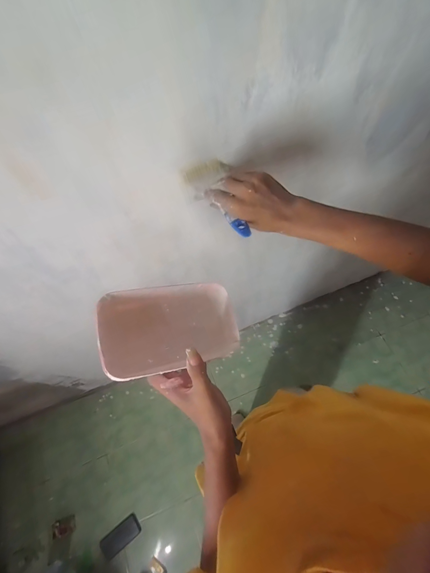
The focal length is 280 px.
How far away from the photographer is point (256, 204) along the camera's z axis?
0.394 meters

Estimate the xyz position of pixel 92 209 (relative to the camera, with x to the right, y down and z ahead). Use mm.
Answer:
(-216, -135, 486)

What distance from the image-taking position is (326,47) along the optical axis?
0.405 meters

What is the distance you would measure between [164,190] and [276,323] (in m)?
1.195

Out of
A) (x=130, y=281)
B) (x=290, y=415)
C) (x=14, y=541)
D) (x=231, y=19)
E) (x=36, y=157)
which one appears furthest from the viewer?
(x=14, y=541)

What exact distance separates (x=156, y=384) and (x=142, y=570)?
130.8 centimetres

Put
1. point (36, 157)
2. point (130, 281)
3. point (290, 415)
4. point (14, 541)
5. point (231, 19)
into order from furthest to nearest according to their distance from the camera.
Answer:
point (14, 541) > point (130, 281) > point (290, 415) > point (36, 157) > point (231, 19)

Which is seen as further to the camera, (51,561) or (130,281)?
(51,561)

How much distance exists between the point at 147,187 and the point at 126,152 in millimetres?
80

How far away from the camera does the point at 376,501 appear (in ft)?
0.635

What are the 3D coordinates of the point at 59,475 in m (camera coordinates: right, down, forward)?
(-0.724, 0.882, 1.288)

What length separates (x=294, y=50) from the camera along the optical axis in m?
0.391

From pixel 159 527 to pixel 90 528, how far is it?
0.307 metres

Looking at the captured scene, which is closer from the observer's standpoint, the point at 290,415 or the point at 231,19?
the point at 231,19

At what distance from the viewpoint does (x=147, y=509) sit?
4.065 feet

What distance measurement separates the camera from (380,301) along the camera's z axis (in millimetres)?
1586

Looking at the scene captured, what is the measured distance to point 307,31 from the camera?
1.234 feet

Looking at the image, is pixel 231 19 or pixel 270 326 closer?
pixel 231 19

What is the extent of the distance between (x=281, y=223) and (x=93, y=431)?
4.742 ft

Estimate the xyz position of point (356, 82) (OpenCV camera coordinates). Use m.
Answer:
(0.243, -0.351, 0.475)

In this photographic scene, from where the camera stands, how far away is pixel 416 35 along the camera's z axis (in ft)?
1.486

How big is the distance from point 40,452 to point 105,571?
57.6 cm

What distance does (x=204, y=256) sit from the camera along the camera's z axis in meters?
0.749
